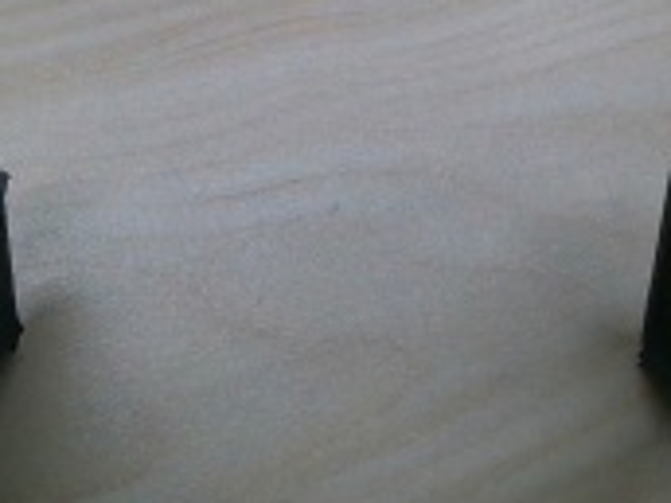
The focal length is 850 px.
Tell me how far into the scene the spot at pixel <298, 115> sits, measured from the camera.
A: 0.039 m B: 0.117 m C: 0.067 m
Answer:
B: 0.117 m
How far away from the viewer does the spot at pixel <626, 325> sit?
A: 0.052 m B: 0.108 m
Answer:
B: 0.108 m
Is the spot at pixel <263, 95> or the spot at pixel <220, 477> the nearer one?
A: the spot at pixel <220, 477> B: the spot at pixel <263, 95>
Answer:
A: the spot at pixel <220, 477>
Estimate depth: the spot at pixel <52, 356>.
A: 0.060 m B: 0.166 m C: 0.100 m
Answer:
C: 0.100 m
Distance of the spot at pixel <37, 115> from the lens?
A: 0.538 m B: 0.052 m C: 0.246 m D: 0.113 m
Answer:
D: 0.113 m
Looking at this photo, what's the depth of the spot at pixel <278, 44>?
A: 0.121 m B: 0.201 m
Answer:
A: 0.121 m
How far is the spot at pixel <220, 477> away from the spot at pixel <52, 356>?
A: 0.052 m B: 0.110 m C: 0.234 m D: 0.025 m
Answer:
D: 0.025 m
what's the real distance the spot at pixel <626, 325> to the spot at pixel <298, 115>
A: 0.070 m B: 0.050 m
Answer:
B: 0.050 m
